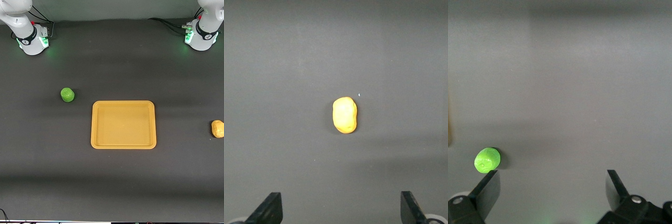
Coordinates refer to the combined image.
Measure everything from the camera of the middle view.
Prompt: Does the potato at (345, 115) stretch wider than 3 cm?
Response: Yes

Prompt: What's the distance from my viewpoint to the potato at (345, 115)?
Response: 50.0 cm

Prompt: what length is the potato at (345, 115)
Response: 9.3 cm

